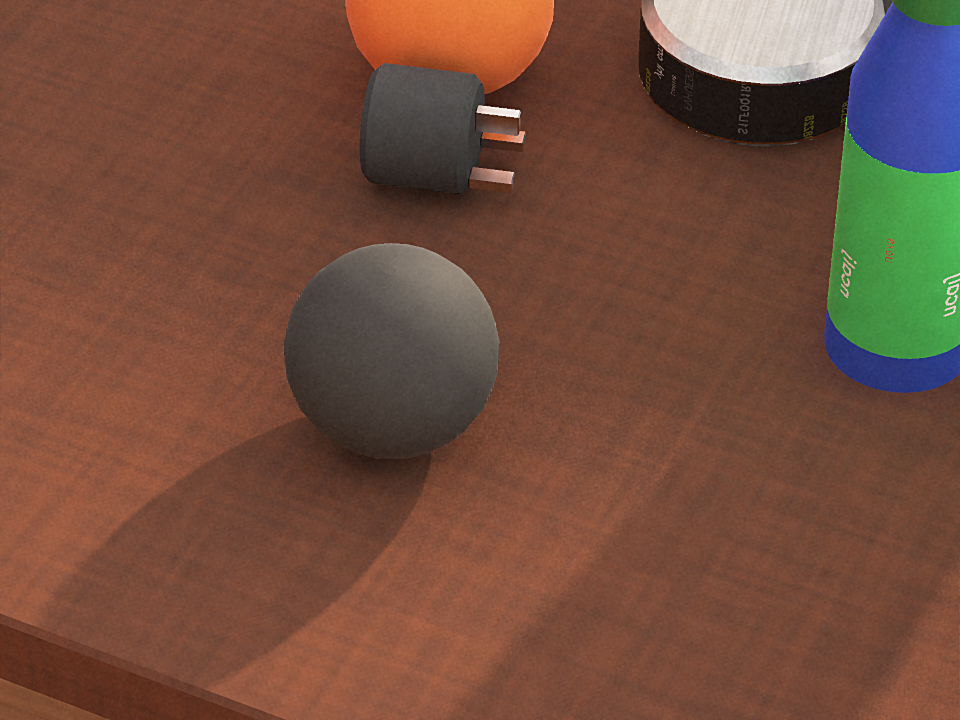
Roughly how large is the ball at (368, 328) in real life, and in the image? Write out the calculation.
Physical span ≈ 6.6 cm
Endpoints: (315, 275), (467, 427)
Apparent span = √((467 - 315)² + (427 - 275)²) = 215 px
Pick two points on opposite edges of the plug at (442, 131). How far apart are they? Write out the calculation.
Physical span ≈ 4.0 cm
Endpoints: (435, 190), (450, 71)
Apparent span = √((450 - 435)² + (190 - 71)²) = 120 px
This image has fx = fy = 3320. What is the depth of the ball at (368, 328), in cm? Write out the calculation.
Depth = focal length · physical span / apparent span = 3320 · 6.6 / 215 = 101.9 cm
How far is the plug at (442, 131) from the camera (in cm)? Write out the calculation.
Depth = focal length · physical span / apparent span = 3320 · 4.0 / 120 = 110.7 cm
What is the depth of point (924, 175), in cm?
100.1
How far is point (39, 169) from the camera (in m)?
1.142
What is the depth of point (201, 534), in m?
1.015
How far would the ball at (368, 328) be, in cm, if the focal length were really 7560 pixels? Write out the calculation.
Depth = focal length · physical span / apparent span = 7560 · 6.6 / 215 = 232.1 cm
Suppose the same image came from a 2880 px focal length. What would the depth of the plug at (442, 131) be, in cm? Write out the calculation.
Depth = focal length · physical span / apparent span = 2880 · 4.0 / 120 = 96.0 cm
